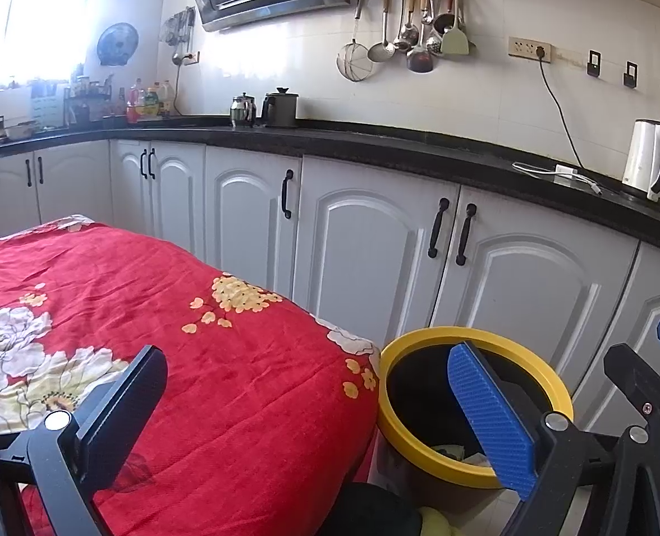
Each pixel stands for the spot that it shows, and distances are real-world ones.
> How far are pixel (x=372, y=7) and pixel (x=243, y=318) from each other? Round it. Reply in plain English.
The direct distance between pixel (x=372, y=7) and pixel (x=243, y=318) works out to 131 cm.
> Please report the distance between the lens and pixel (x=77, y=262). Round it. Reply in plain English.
In this image, the depth of pixel (x=77, y=262) is roughly 42 cm.
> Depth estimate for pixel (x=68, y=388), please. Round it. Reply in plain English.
The distance from the camera to pixel (x=68, y=388) is 22 cm.
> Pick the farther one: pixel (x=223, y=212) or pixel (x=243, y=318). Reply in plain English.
Of pixel (x=223, y=212) and pixel (x=243, y=318), the one sitting further away is pixel (x=223, y=212).
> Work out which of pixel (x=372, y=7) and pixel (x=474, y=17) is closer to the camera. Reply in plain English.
In the depth comparison of pixel (x=372, y=7) and pixel (x=474, y=17), the closer one is pixel (x=474, y=17).
